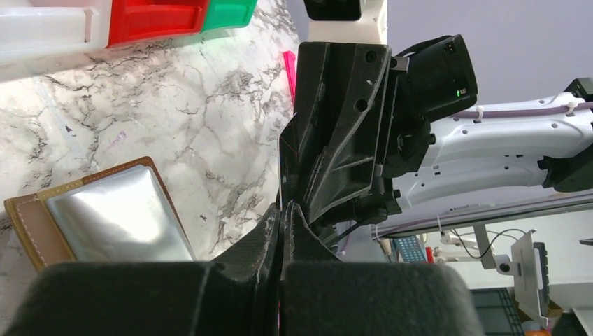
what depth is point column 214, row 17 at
~32 centimetres

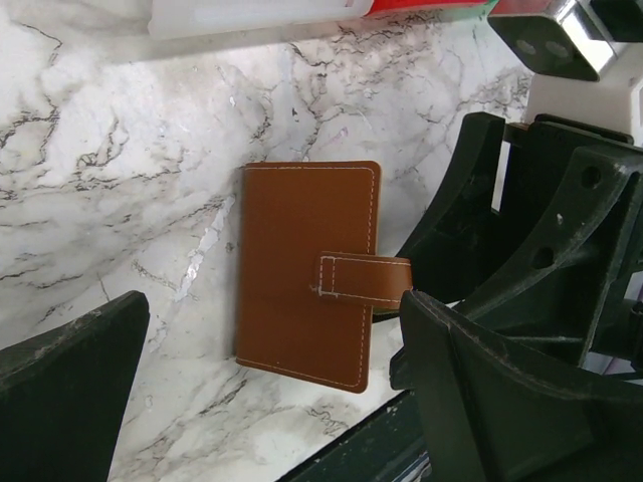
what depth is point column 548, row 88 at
~20 centimetres

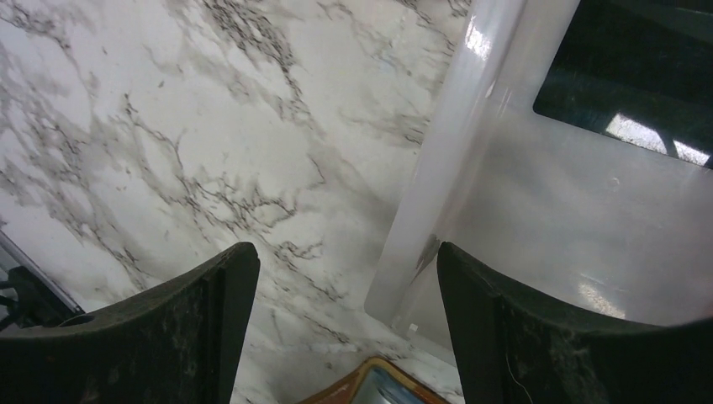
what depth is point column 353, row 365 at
~22 centimetres

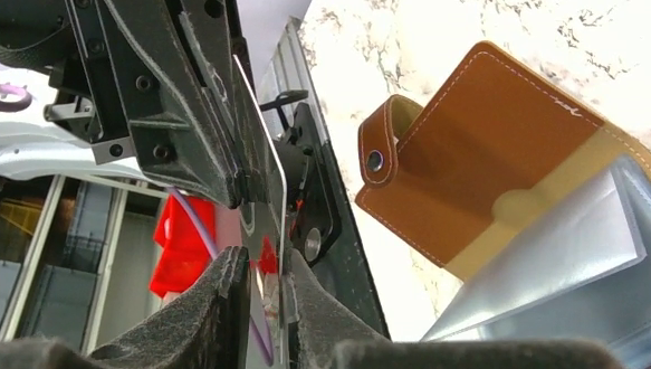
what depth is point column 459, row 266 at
~25 centimetres

